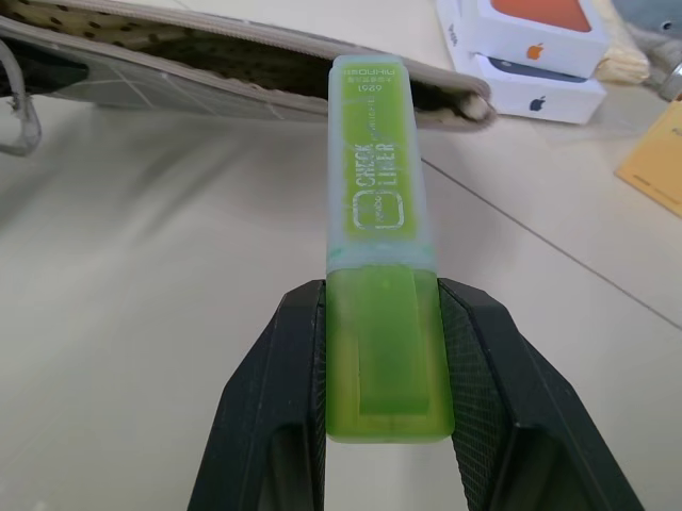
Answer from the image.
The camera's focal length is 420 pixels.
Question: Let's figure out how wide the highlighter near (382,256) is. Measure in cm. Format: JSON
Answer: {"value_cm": 2.4}

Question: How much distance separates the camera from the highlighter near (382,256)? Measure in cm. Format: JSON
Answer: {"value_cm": 9.1}

